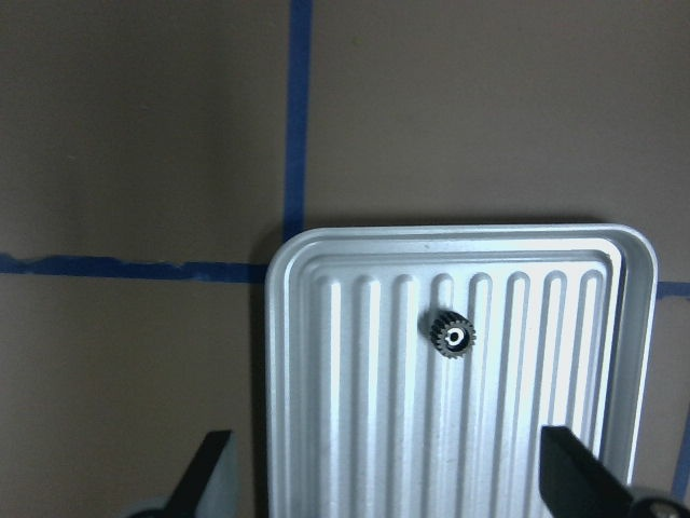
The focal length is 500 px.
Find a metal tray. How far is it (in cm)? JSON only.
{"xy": [386, 426], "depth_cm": 27.6}
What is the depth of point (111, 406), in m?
0.262
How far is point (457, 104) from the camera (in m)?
0.251
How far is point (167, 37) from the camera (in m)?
0.233
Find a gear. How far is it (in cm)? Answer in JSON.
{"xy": [454, 335], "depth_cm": 26.5}
